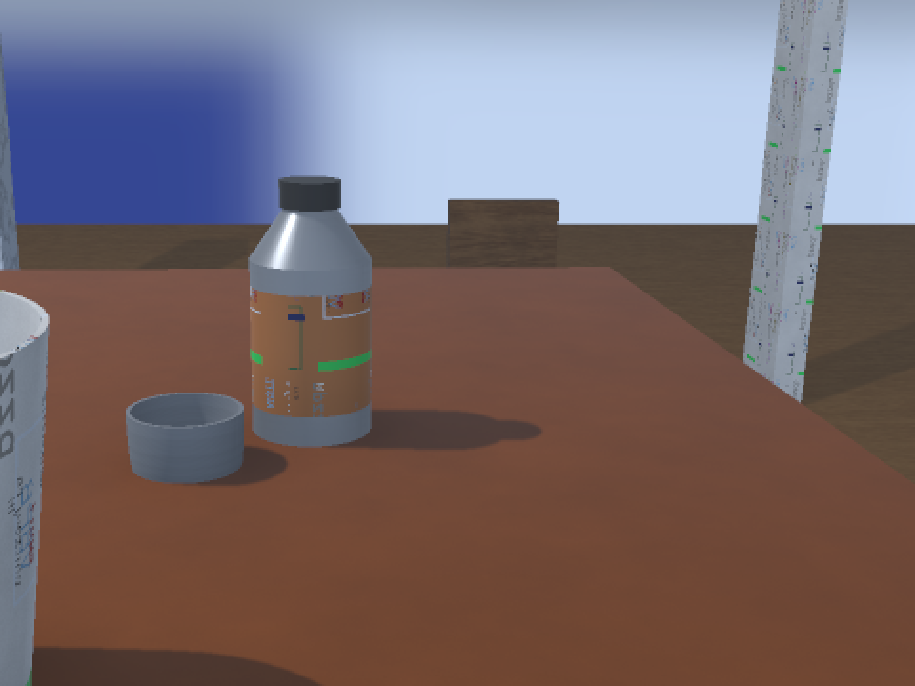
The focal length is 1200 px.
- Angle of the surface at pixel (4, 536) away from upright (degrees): 7 degrees
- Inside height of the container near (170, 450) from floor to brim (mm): 23 mm
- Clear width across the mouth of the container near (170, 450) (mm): 50 mm
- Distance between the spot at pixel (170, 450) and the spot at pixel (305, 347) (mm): 84 mm
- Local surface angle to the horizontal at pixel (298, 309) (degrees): 90 degrees
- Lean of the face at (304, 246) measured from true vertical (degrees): 35 degrees
